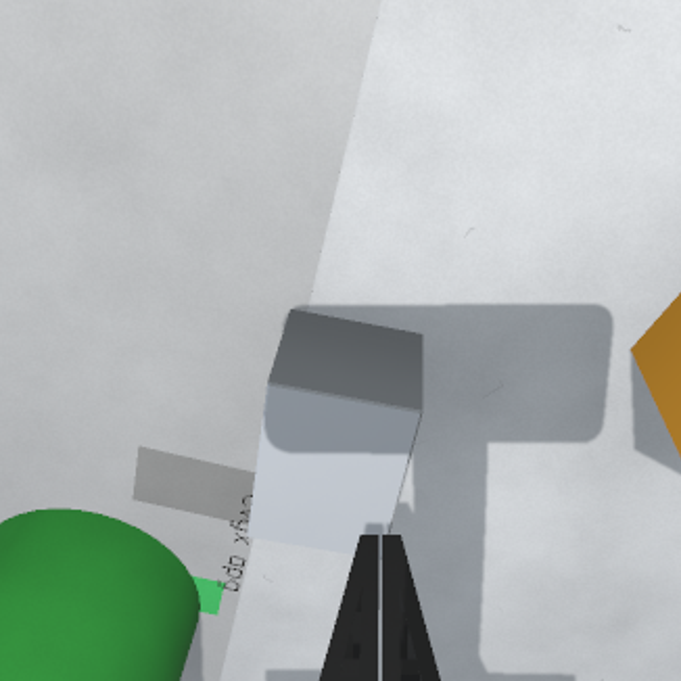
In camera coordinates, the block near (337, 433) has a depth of 16.5 centimetres.
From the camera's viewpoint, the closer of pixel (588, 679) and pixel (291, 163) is pixel (291, 163).
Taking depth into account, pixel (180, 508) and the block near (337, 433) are 8.3 centimetres apart.
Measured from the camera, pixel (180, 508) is 22.7 centimetres away.
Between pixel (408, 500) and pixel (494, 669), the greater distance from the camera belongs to pixel (494, 669).
